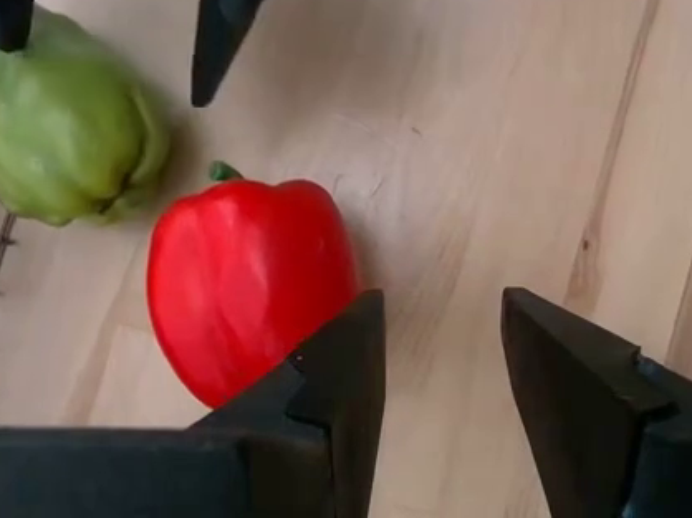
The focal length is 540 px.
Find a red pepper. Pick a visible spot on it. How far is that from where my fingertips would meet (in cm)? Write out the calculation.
Where the fingertips would meet: at (440, 319), depth ≈ 11.0 cm
Red pepper: at (250, 272), depth ≈ 17.1 cm
Forward = object depth − fingertip depth = 17.1 − 11.0 = 6.1 cm
Right of the fingertips ≈ -5.4 cm
Down from the fingertips ≈ -0.4 cm
Total distance = √(forward² + right² + down²) = √(6.1² + (-5.4)² + (-0.4)²) = 8.2 cm
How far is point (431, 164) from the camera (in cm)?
23.8
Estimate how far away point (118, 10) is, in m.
0.251
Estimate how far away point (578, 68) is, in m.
0.237
